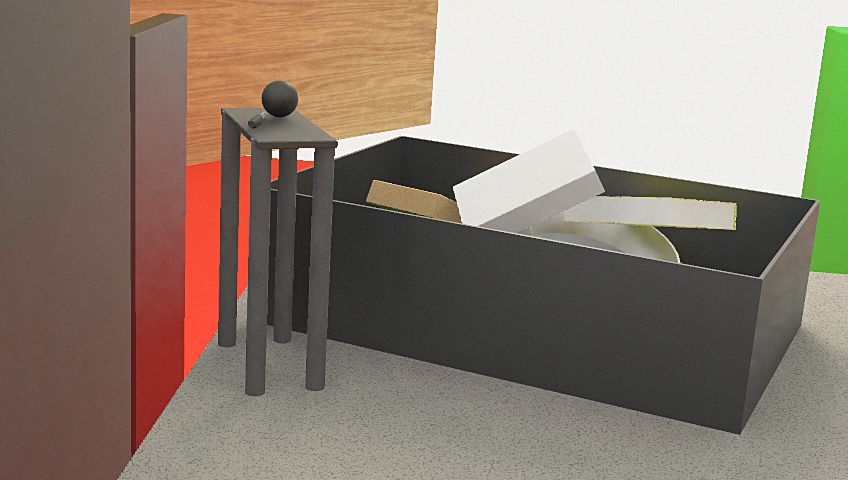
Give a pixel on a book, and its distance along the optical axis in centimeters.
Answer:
(655, 212), 146.6 centimeters

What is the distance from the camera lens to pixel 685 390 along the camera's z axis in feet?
4.30

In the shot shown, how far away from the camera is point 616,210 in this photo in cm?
151.6

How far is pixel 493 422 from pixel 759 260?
54.1 centimetres

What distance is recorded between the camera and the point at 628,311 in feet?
4.32

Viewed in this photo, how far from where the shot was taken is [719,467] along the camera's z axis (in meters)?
1.22

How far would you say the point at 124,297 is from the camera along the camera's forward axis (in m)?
1.96

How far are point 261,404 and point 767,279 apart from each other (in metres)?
0.54

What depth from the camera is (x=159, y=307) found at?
3.10m

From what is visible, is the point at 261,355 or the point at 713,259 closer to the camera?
the point at 261,355

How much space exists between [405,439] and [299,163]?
509.1 cm

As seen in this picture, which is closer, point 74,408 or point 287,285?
point 287,285

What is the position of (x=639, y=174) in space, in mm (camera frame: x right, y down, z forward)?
(292, -89, 1689)

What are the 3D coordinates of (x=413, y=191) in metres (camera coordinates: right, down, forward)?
(-0.013, -0.061, 1.574)

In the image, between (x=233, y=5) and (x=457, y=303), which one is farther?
(x=233, y=5)

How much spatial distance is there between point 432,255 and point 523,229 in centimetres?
12.9

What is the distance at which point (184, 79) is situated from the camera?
10.390 feet

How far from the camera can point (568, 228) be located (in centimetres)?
167.7
